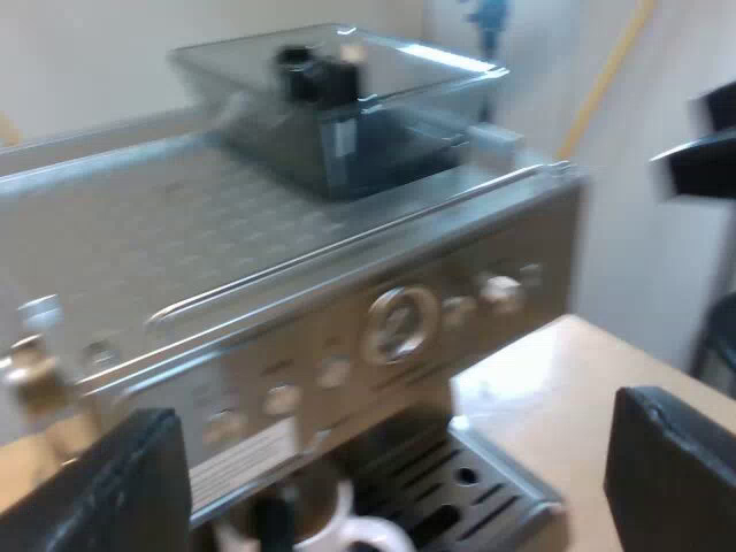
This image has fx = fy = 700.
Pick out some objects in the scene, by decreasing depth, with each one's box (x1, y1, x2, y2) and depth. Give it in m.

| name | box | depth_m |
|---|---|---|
| transparent bean hopper | [172, 24, 507, 199] | 0.349 |
| silver espresso machine | [0, 25, 584, 552] | 0.312 |

